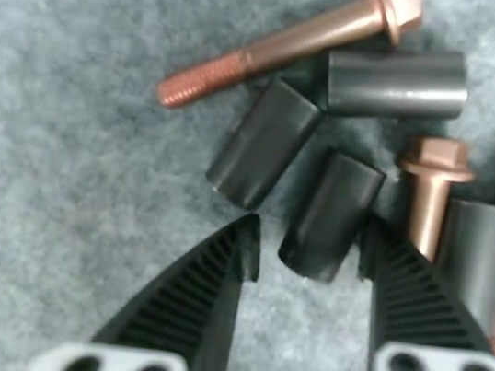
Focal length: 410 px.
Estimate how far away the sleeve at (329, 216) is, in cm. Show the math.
Real span ≈ 3.3 cm
Edge pixels: (300, 275), (358, 161)
Span in the image = √((358 - 300)² + (275 - 161)²) = 128 px
Distance = focal length · real span / span in the image = 410 · 3.3 / 128 = 10.6 cm
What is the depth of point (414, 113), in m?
0.102
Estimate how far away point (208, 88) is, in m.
0.112
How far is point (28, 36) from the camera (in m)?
0.120
